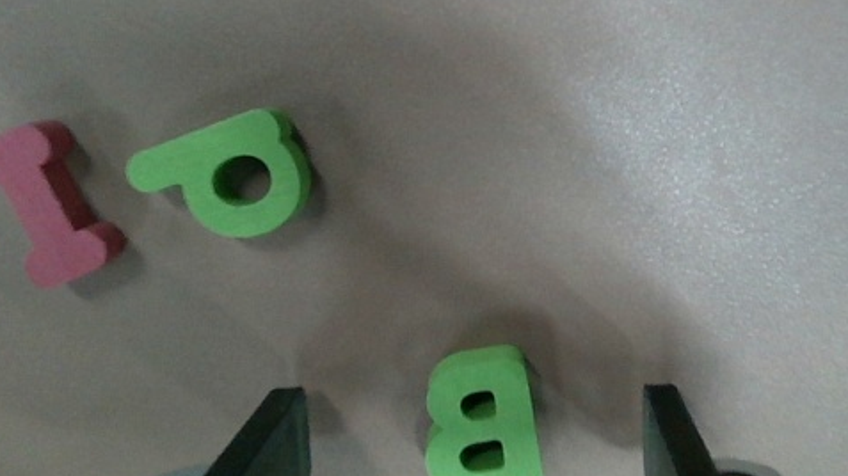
Q: Could you work out how far sideways the hand needs to shift to line up with the green p-shaped letter at (224, 173)?
A. right by 5.0 cm
B. left by 5.0 cm
A: B
